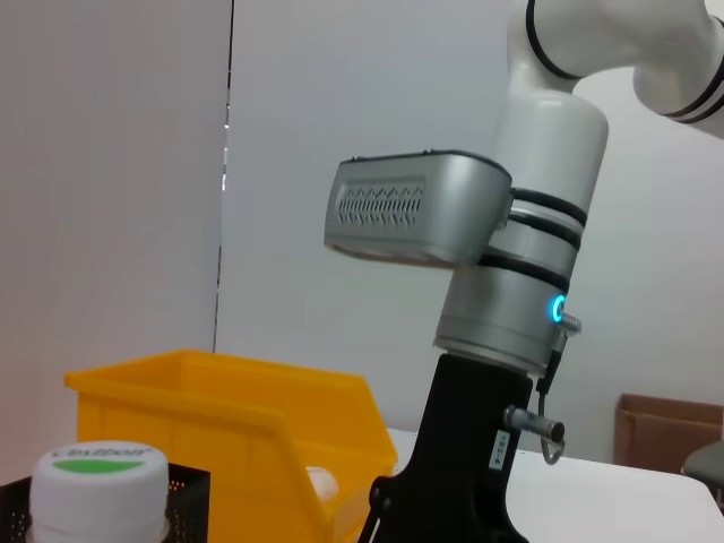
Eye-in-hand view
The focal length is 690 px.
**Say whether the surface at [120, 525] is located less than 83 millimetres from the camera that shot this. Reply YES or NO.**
NO

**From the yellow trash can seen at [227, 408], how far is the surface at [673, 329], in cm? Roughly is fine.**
244 centimetres

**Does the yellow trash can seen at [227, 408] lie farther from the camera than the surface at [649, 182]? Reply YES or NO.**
NO

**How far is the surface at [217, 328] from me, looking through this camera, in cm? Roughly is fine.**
92 centimetres

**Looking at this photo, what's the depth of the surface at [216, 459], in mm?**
466 millimetres

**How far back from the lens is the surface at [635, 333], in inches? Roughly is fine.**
102 inches

